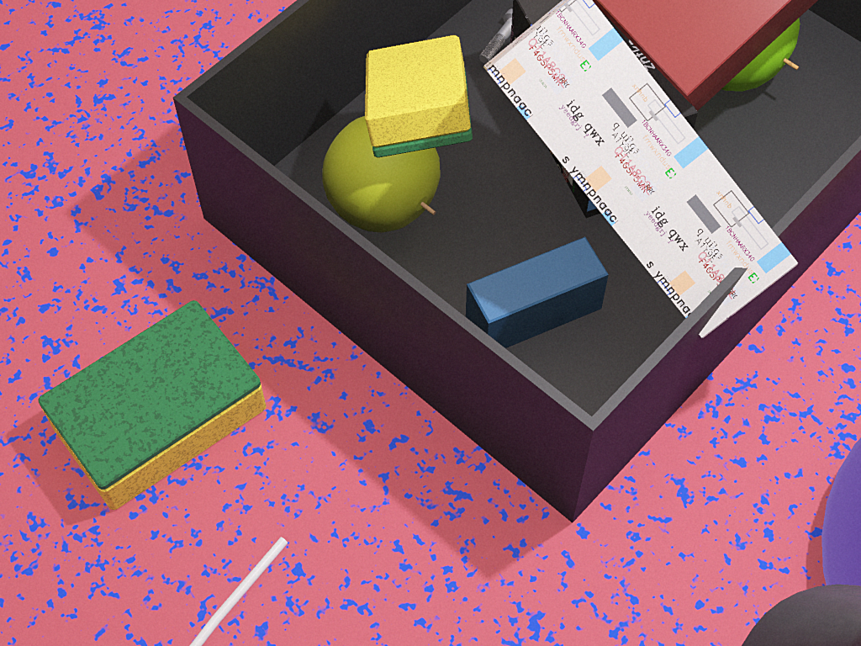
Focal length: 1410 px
The box seen at (638, 159) vs point (18, 266), which is nearer the lens? The box seen at (638, 159).
From the box seen at (638, 159), how far is point (210, 444)? 29.0 cm.
Find the distance between the block seen at (538, 293) and the camera. 80.5 cm.
How far off is the sponge seen at (417, 97) from whoever took this picture? 78.6 cm.
